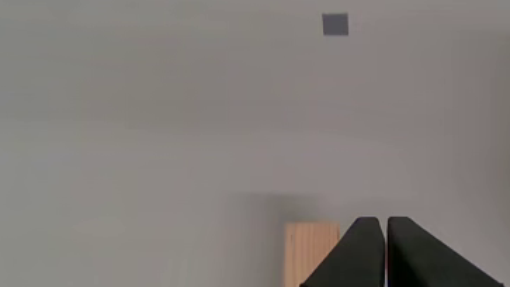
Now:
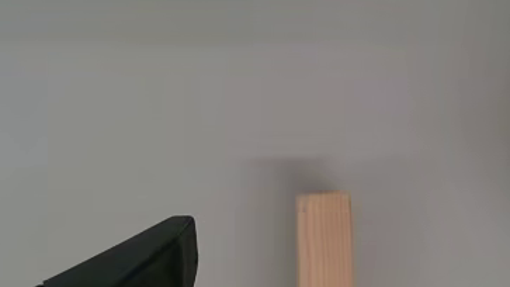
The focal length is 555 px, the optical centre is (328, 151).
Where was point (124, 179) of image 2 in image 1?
[112, 207]
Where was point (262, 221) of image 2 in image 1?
[248, 255]
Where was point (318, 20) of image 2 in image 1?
[313, 66]
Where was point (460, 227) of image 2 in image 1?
hidden
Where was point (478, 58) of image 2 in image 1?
[465, 109]
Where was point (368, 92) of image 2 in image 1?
[359, 135]
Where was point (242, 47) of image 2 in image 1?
[239, 87]
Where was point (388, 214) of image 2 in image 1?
hidden
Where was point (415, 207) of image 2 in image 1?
hidden
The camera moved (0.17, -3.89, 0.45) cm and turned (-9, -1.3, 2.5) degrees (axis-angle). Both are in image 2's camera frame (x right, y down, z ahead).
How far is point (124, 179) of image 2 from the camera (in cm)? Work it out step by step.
In image 1: (112, 207)
Lens distortion: small
Corrected for the turn = (112, 207) rotated by (9, 1.3, -2.5) degrees = (128, 128)
Parallax in y = 128 - 179 = -51 px
Pixels from centre = 128 - 151 = -23 px
Depth = (focal length × move down - pixels from centre × move ahead) / parallax = (555 × (-3.89) - (-23) × 0.45) / (-51) = (-2158.95 - (-10.35)) / (-51) = -2148.6 / (-51) = 42.1 cm
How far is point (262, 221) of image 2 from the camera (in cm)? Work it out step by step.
In image 1: (248, 255)
Lens distortion: small
Corrected for the turn = (248, 255) rotated by (9, 1.3, -2.5) degrees = (265, 170)
Parallax in y = 170 - 221 = -51 px
Pixels from centre = 170 - 151 = 19 px
Depth = (focal length × move down - pixels from centre × move ahead) / parallax = (555 × (-3.89) - 19 × 0.45) / (-51) = (-2158.95 - 8.55) / (-51) = -2167.5 / (-51) = 42.5 cm
